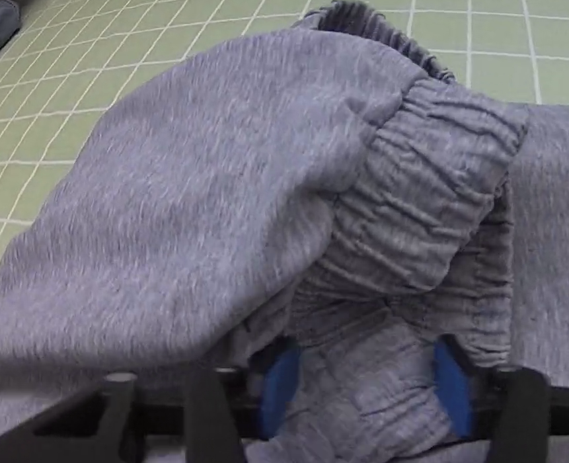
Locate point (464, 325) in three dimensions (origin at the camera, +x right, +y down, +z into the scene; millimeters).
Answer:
(55, 29, 141)

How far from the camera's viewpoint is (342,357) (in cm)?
14.1

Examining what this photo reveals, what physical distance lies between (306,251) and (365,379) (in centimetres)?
4.4

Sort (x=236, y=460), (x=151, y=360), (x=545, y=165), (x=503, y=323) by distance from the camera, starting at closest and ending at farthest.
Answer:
(x=236, y=460), (x=151, y=360), (x=503, y=323), (x=545, y=165)

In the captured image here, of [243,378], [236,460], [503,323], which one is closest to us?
[236,460]

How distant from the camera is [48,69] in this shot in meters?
0.389

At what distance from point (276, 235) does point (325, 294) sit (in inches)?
1.18

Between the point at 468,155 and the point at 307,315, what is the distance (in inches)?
2.59

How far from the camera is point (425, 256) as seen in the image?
0.128 metres

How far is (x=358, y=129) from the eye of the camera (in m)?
0.129

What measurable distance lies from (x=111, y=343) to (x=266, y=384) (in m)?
0.053

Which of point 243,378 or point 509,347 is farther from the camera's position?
point 509,347

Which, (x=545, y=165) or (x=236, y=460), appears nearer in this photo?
(x=236, y=460)

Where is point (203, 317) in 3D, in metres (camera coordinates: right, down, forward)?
(-0.020, 0.021, 0.118)

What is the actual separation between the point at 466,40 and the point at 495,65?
0.030 metres

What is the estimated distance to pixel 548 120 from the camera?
0.194 m

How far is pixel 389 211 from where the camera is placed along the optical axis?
0.129m

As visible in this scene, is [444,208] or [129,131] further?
[129,131]

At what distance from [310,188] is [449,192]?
0.122ft

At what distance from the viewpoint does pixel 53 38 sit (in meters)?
0.428

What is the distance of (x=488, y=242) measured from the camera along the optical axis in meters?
0.147

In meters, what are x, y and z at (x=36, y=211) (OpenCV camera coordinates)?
(-0.155, -0.012, 0.279)

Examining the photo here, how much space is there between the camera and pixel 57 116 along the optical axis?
0.333m
